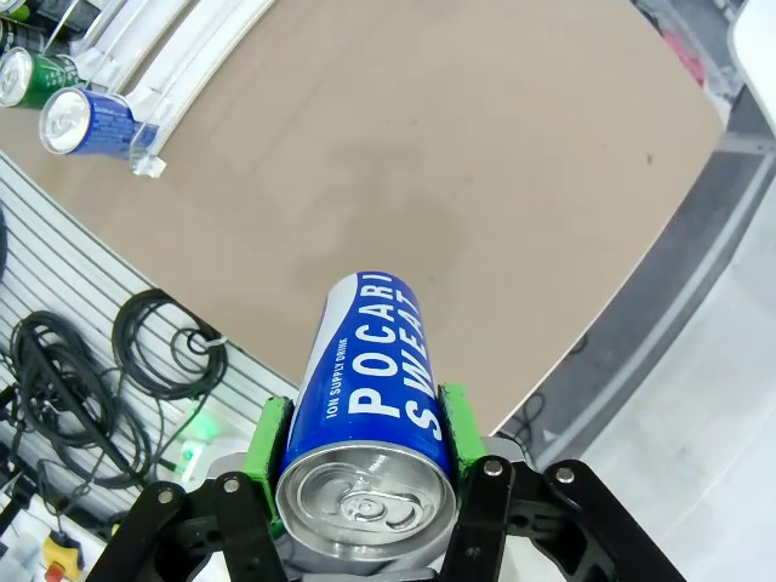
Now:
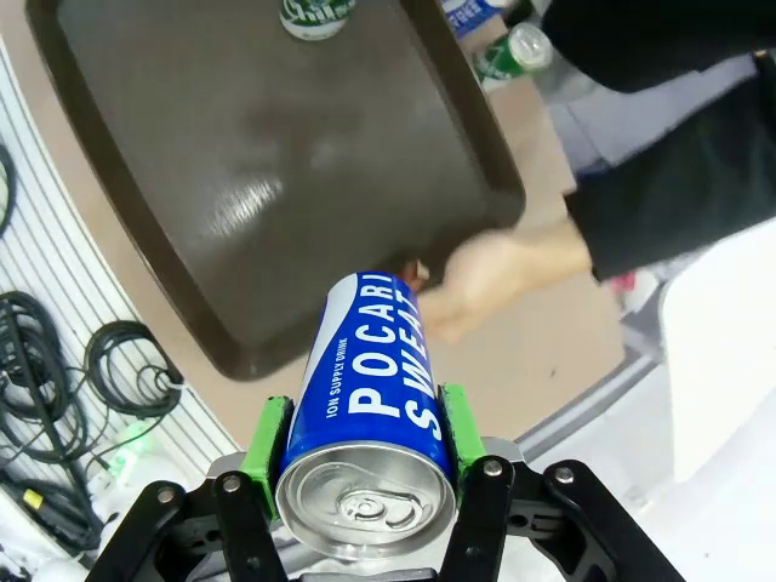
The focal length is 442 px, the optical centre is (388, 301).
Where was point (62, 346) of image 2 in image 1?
[90, 349]
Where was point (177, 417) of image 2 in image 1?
[232, 382]
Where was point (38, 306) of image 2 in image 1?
[56, 318]
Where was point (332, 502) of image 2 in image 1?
moved
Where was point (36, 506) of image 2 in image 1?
hidden
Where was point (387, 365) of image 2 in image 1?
moved
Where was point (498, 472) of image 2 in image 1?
on the gripper
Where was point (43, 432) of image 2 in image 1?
[103, 453]
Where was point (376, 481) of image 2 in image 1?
moved
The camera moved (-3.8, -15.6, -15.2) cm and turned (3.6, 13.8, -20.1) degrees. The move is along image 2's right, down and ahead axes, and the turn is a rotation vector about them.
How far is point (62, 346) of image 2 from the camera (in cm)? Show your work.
Same point in image 1: (90, 349)
Lens distortion: too large to triangulate
Depth ≈ 60.9 cm
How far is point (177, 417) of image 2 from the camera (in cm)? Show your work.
Same point in image 1: (232, 382)
Lens distortion: too large to triangulate
Depth ≈ 68.6 cm
